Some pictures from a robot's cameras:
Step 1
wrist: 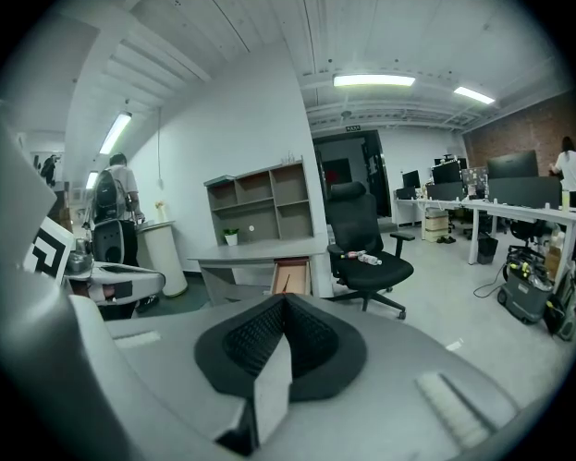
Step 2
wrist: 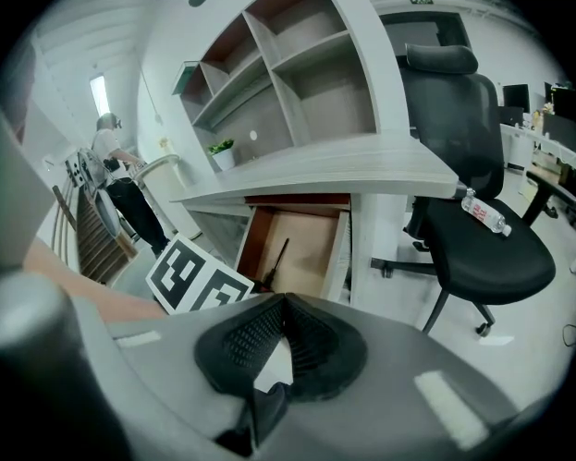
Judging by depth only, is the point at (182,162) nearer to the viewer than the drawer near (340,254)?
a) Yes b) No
b
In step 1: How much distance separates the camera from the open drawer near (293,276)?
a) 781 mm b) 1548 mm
a
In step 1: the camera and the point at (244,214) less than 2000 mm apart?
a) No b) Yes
b
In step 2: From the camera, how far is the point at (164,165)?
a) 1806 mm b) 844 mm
b
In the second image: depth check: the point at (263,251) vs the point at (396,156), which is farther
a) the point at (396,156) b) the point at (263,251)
b
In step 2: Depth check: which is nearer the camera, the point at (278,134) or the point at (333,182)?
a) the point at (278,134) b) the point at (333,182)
b
